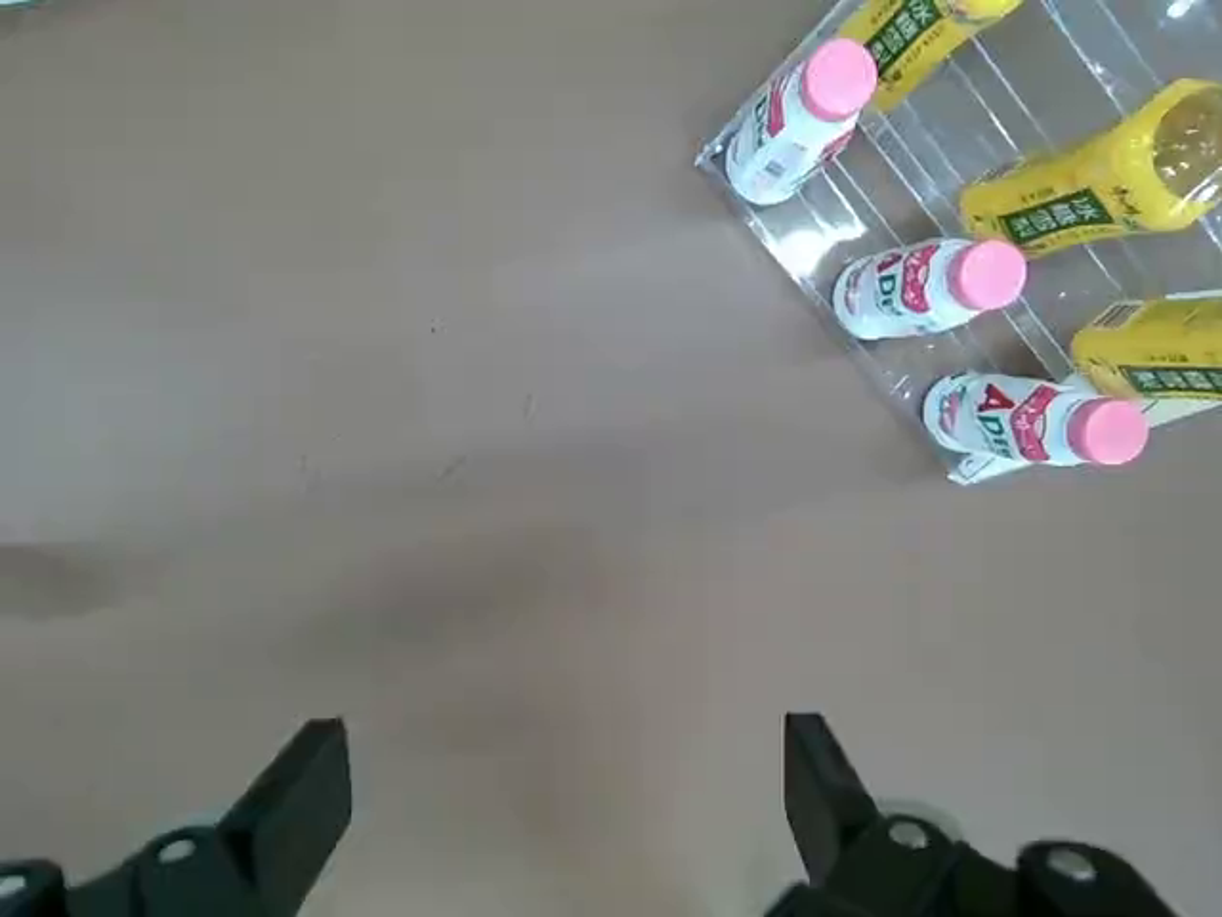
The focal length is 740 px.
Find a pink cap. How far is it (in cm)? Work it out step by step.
Position in the image: (837, 75)
Edges: (812, 54), (863, 105)
Apparent span = √((863 - 812)² + (105 - 54)²) = 72 px
True span ≈ 3.9 cm
Distance from the camera = focal length × true span / apparent span = 740 × 3.9 / 72 = 40.1 cm
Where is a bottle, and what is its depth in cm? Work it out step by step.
Position in the image: (799, 123)
Edges: (769, 86), (833, 155)
Apparent span = √((833 - 769)² + (155 - 86)²) = 94 px
True span ≈ 5.7 cm
Distance from the camera = focal length × true span / apparent span = 740 × 5.7 / 94 = 44.9 cm
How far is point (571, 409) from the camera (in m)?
0.619
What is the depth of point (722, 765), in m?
0.668
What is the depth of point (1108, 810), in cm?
68.1
